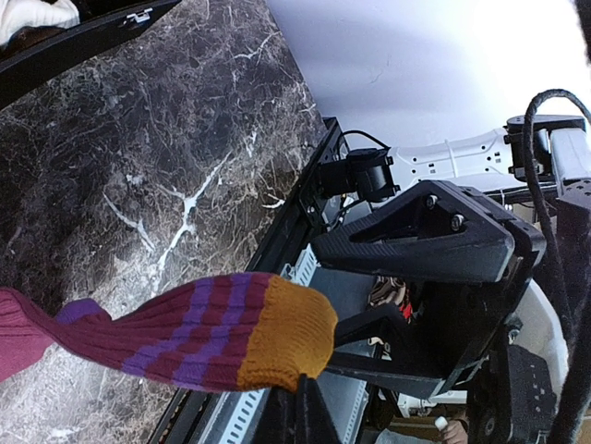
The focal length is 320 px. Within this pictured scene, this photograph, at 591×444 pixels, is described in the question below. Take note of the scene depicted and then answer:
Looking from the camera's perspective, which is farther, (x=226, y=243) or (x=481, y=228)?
(x=226, y=243)

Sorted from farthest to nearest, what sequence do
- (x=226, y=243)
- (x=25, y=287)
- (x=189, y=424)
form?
(x=226, y=243) → (x=189, y=424) → (x=25, y=287)

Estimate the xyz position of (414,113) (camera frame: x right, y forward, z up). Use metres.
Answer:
(0.288, 0.655, 0.250)

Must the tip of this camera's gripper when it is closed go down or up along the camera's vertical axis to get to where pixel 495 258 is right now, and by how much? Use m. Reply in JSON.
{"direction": "up", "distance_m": 0.038}

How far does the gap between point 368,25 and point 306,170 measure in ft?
1.11

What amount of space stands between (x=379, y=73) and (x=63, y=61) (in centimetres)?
60.6

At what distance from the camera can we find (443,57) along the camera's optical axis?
0.54 metres

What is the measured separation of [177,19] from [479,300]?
1.369 feet

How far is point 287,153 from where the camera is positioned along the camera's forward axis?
507 mm

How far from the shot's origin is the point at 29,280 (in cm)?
17.5

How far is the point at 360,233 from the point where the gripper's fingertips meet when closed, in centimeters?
7.0

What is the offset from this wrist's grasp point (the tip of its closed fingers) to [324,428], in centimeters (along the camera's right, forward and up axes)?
(0.6, -3.0, 0.6)

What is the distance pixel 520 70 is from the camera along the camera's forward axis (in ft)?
1.61

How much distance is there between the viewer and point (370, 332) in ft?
0.56

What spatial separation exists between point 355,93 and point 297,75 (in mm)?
159

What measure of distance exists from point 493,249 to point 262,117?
408mm

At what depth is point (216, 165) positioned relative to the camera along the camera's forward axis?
14.36 inches

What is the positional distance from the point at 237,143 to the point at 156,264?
7.80 inches

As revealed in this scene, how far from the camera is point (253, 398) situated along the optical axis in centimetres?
35.6

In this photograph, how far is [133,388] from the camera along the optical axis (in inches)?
9.19

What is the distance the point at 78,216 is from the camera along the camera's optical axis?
21.8 cm

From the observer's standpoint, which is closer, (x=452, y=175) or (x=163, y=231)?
(x=163, y=231)

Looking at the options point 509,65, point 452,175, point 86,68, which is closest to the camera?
point 86,68

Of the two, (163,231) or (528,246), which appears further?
(163,231)

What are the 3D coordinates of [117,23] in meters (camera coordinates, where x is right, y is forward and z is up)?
(-0.132, 0.188, 0.154)

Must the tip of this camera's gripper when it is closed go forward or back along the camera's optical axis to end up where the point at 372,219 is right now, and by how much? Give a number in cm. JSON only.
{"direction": "forward", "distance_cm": 4.7}

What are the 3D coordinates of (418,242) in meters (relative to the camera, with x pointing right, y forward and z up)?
(0.052, 0.119, -0.008)
